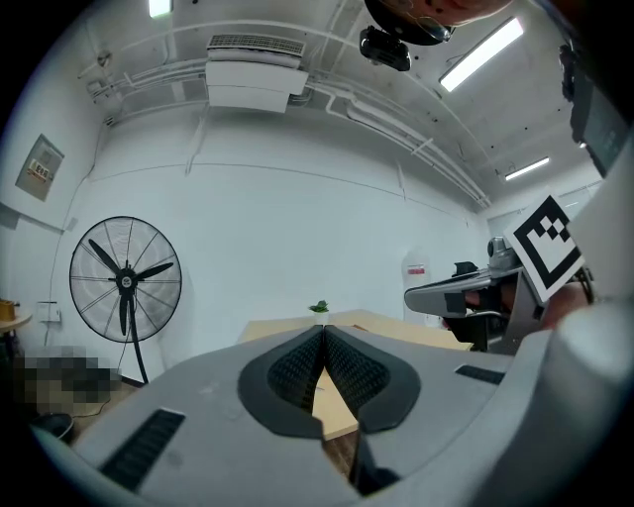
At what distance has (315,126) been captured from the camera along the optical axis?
1.57 metres

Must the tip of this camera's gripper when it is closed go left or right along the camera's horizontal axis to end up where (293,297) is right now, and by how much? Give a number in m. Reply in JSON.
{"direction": "left", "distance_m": 0.208}

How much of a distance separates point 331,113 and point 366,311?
1.98 m

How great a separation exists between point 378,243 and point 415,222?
841mm

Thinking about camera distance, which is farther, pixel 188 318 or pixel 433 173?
pixel 433 173

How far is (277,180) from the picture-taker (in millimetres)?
1259

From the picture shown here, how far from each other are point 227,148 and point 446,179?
4354 millimetres

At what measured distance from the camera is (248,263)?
1053 mm

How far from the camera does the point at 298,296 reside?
3.742 ft

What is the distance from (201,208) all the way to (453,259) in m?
3.55

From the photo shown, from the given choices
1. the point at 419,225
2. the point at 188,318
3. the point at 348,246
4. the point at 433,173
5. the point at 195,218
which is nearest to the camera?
the point at 188,318

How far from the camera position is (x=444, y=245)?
2080 mm

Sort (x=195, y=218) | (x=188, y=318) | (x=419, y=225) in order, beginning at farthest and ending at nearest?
1. (x=419, y=225)
2. (x=195, y=218)
3. (x=188, y=318)

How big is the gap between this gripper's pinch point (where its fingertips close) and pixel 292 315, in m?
1.10

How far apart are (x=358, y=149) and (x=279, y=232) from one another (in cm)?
158.6

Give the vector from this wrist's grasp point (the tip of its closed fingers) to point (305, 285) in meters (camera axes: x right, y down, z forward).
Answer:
(-0.119, 0.213, 1.065)

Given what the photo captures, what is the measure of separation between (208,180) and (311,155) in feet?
3.44

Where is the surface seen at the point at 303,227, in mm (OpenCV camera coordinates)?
(-136, -216, 1262)

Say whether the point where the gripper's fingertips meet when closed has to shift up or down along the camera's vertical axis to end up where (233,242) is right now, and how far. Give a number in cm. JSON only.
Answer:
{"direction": "up", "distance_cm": 13.2}

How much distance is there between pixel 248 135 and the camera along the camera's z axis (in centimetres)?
123.7

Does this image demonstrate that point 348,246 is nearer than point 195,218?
No

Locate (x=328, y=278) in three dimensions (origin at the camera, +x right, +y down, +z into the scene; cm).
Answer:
(7.6, 22.4, 125.5)

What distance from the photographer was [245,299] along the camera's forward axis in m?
1.00

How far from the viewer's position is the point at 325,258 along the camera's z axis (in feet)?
4.19

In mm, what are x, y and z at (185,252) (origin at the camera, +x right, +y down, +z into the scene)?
(-996, -3, 896)

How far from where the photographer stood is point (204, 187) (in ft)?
3.33

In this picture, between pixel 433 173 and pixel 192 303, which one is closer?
pixel 192 303
